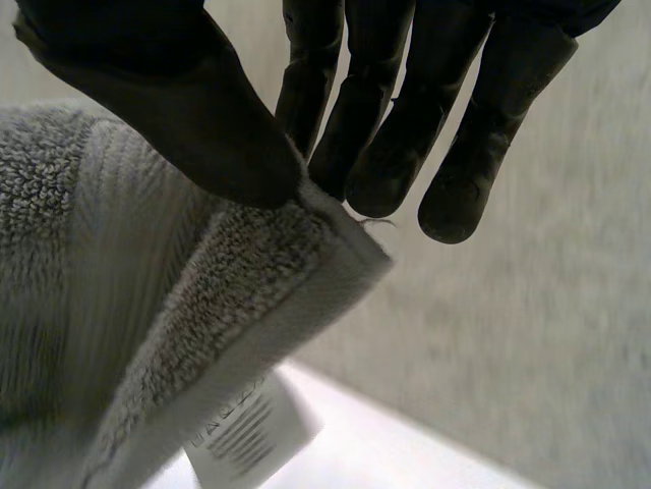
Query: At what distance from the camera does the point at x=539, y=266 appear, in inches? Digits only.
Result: 20.6
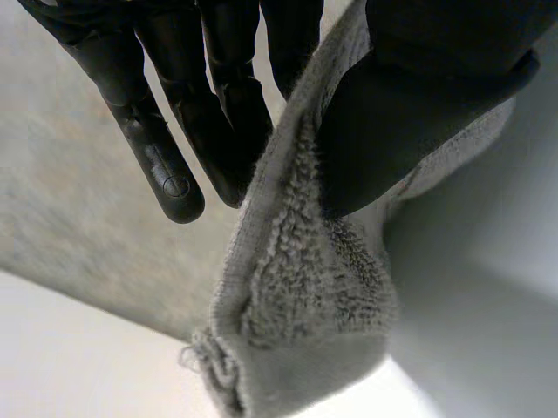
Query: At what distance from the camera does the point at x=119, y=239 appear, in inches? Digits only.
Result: 24.2
